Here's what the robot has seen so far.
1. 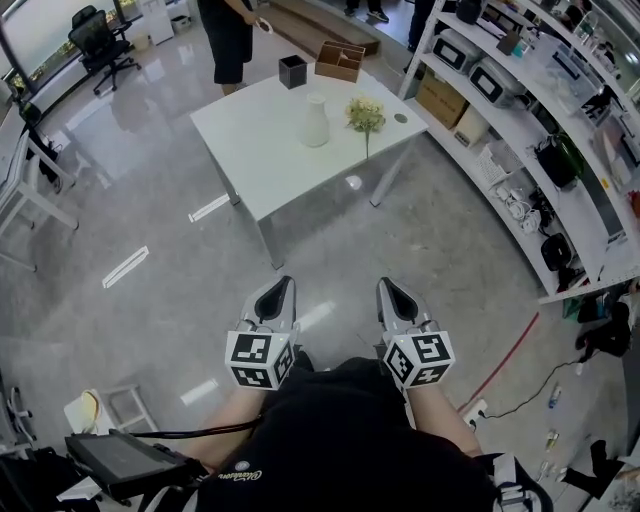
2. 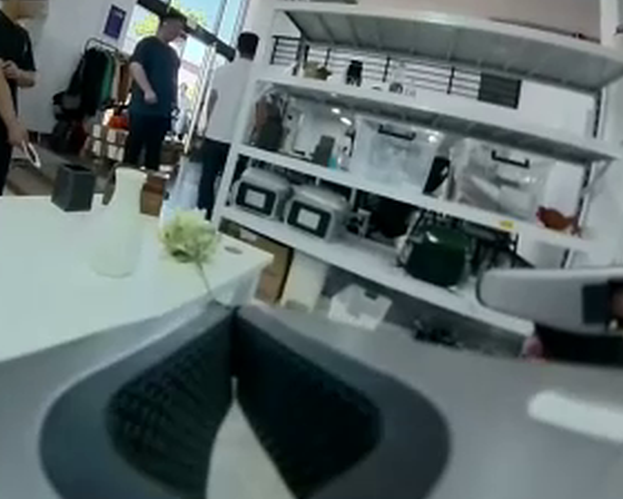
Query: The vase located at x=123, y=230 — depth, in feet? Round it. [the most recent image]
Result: The vase located at x=123, y=230 sits about 2 feet away.
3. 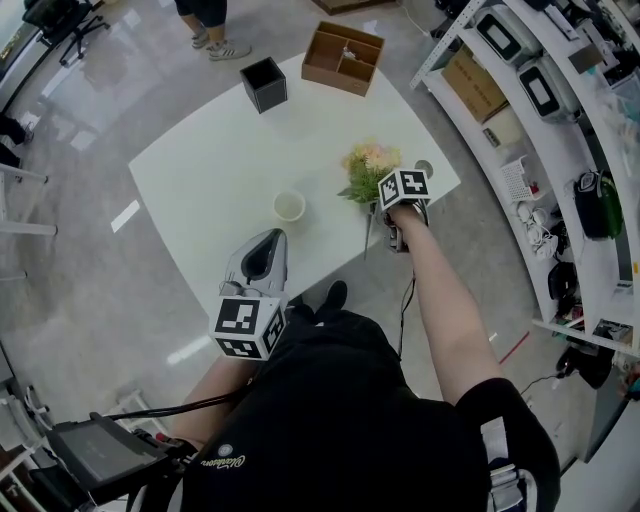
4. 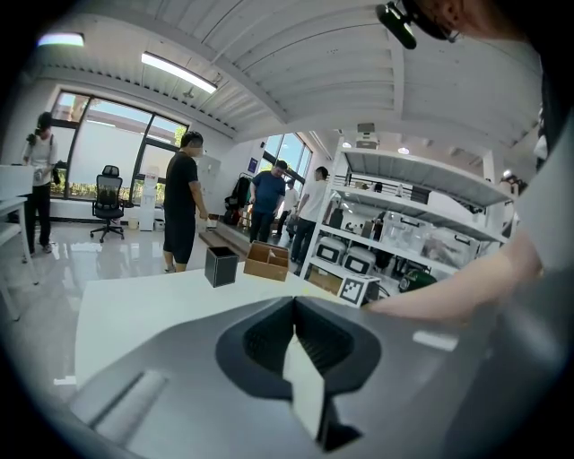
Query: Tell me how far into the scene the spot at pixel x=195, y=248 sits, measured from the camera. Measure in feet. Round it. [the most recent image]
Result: Around 7 feet.
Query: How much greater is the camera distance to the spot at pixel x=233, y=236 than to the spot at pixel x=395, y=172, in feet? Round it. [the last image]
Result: by 5 feet
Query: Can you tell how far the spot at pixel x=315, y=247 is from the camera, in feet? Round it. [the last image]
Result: Close to 5 feet.
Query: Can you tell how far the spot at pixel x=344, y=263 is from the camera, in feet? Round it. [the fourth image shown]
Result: Depth: 4 feet.
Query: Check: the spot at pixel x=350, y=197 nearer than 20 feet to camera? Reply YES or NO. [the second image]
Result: YES
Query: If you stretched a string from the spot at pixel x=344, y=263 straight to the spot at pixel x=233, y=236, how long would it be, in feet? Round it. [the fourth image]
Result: About 8 feet, straight-line.
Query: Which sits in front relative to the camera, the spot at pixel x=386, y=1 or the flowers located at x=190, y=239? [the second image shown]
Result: The flowers located at x=190, y=239, by the look of it.
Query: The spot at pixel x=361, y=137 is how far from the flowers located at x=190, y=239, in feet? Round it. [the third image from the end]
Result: Straight line: 3 feet.
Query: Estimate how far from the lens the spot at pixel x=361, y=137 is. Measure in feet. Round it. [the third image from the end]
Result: Looks like 5 feet.
